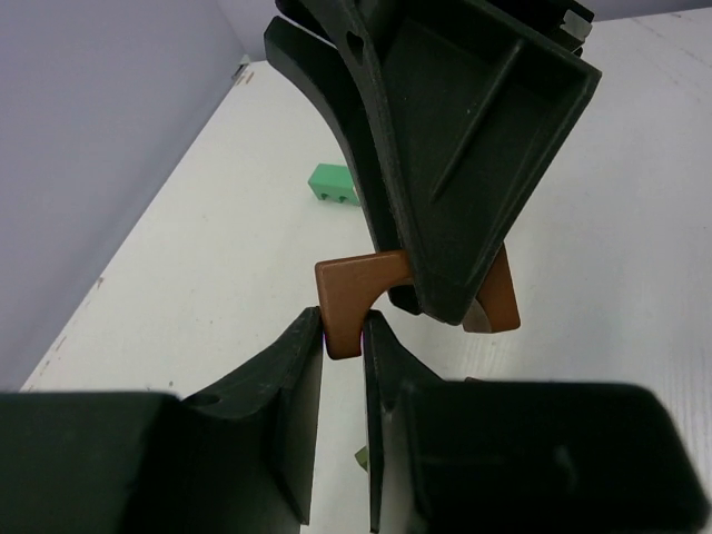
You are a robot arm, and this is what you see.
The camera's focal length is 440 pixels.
Can you tell how far point (659, 201) is from the camera in cm? Round it.
Approx. 37 cm.
If I'm looking through this camera, how far away is point (372, 194) in cm? Round it.
Approx. 14 cm.
How far away from the viewer does point (332, 186) sit in cm? Round it.
Approx. 47 cm.
Please report the distance between the lens and point (19, 265). [cm] Round it.
Approx. 52 cm.
Estimate how far from the lens point (684, 35) is. [cm] Round it.
Approx. 46 cm.
Let me know the depth of point (304, 191). [cm] Round it.
Approx. 53 cm.
Now find how far point (387, 332) is from point (332, 186). [cm] Round it.
Approx. 36 cm.
how far is point (19, 265) from point (684, 35) in real life
[cm] Round it.
Approx. 80 cm.
